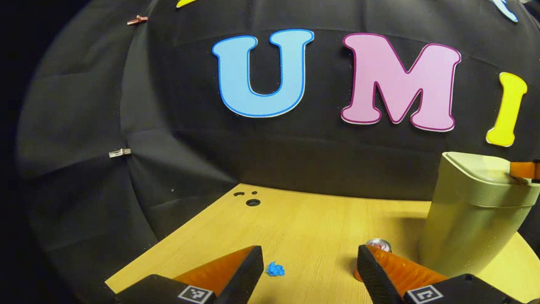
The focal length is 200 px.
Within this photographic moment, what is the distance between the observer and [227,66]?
0.602m

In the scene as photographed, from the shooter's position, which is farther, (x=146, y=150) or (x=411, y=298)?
(x=146, y=150)

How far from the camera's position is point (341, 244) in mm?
439

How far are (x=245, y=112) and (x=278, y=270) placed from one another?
0.528m

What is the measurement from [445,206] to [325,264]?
305mm

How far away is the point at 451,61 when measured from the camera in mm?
331

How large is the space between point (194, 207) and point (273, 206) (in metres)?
0.417

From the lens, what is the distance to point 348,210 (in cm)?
59.4

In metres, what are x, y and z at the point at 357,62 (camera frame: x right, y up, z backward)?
(0.230, 0.290, -0.463)

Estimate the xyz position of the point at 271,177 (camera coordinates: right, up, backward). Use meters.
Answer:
(0.006, -0.108, -0.733)

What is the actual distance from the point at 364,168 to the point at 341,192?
134 millimetres

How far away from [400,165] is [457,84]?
357 mm

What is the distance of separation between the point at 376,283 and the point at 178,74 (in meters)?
0.870

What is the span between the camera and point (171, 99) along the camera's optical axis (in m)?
0.742

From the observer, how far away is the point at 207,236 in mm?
508

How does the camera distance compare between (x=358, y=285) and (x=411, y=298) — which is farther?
(x=358, y=285)

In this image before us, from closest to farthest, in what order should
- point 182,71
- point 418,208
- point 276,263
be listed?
1. point 276,263
2. point 418,208
3. point 182,71

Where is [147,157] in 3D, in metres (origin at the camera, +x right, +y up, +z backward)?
(-0.528, -0.017, -0.732)

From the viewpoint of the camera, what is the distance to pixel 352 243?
436mm

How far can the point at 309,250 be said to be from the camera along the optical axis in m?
0.435

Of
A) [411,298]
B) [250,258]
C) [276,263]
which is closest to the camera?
[411,298]

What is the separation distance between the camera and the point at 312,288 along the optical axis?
311mm

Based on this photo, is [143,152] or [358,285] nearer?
[358,285]
